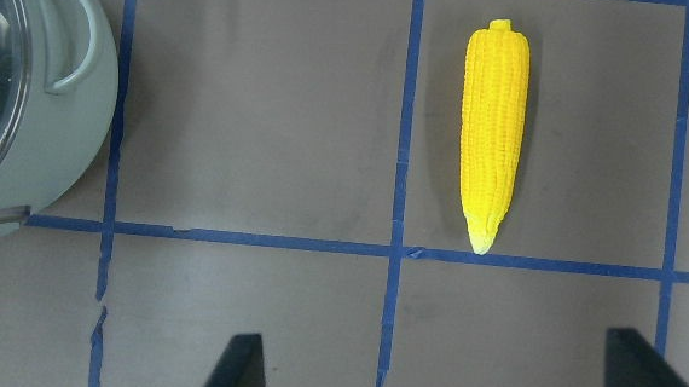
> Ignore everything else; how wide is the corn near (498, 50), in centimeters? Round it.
5 cm
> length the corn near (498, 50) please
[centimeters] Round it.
19 cm
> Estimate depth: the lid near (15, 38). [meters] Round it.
0.34 m
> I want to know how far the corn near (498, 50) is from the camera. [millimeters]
439 mm
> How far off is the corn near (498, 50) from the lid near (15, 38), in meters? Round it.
0.33 m
